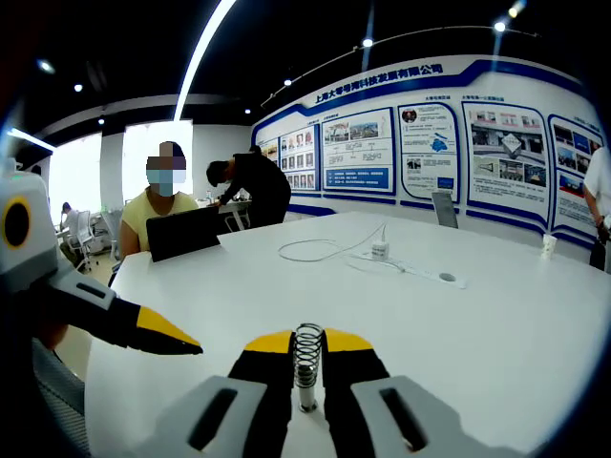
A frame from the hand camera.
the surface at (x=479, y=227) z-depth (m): 1.42
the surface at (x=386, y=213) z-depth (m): 2.27
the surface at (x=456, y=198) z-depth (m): 1.56
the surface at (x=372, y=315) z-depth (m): 0.25
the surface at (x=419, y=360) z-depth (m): 0.16
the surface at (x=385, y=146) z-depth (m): 2.05
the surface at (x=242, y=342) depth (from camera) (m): 0.21
